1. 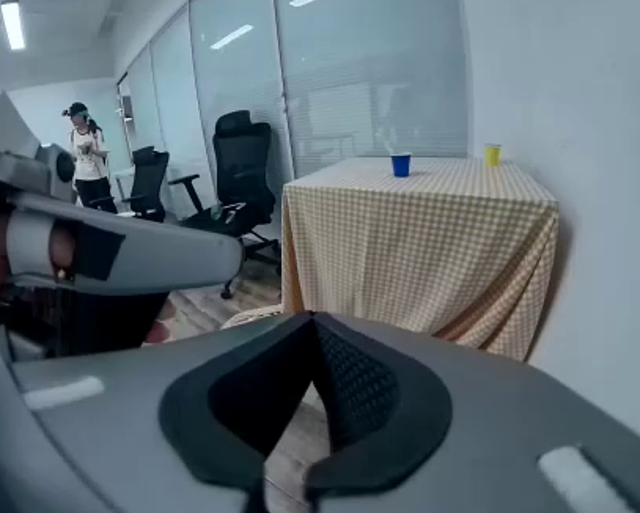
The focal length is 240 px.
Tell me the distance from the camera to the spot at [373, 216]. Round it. Estimated at 67 centimeters.
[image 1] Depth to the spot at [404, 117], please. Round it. I'd estimate 99 centimeters.
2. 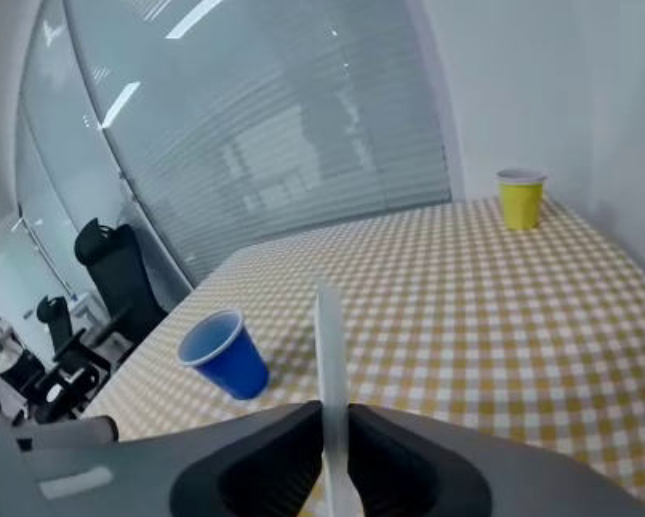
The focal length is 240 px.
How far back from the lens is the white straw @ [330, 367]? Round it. Roughly 10 centimeters from the viewpoint.
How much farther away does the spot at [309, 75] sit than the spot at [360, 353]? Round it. My estimate is 23 centimeters.
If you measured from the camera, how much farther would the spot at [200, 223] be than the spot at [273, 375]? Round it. My estimate is 57 centimeters.
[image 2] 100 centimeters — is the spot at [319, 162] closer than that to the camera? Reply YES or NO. YES
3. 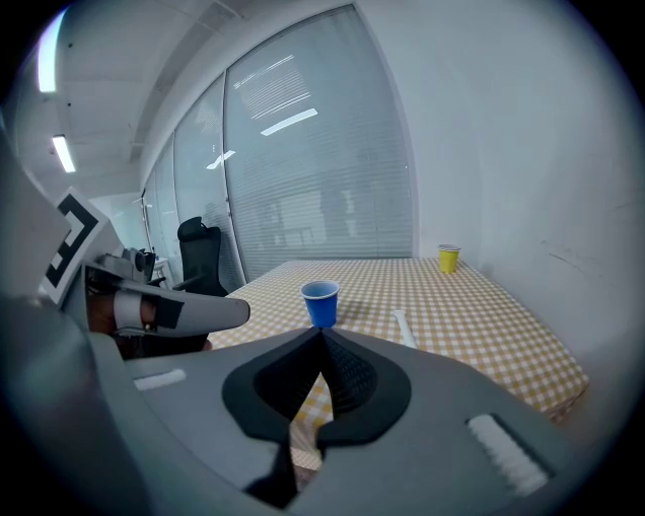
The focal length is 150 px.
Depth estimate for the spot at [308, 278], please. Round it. Looks like 53 centimeters.
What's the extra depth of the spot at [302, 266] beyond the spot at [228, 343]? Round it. Estimated 42 centimeters.
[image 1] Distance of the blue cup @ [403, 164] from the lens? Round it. The blue cup @ [403, 164] sits about 69 centimeters away.
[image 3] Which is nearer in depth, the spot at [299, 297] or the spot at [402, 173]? The spot at [299, 297], by the look of it.
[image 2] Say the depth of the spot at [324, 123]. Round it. Roughly 50 centimeters.
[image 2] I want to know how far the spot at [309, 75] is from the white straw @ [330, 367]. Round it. They're about 56 centimeters apart.
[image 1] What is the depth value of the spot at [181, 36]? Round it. Approximately 145 centimeters.
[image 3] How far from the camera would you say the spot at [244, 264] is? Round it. Around 102 centimeters.
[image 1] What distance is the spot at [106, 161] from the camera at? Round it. The camera is 191 centimeters from the spot at [106, 161].
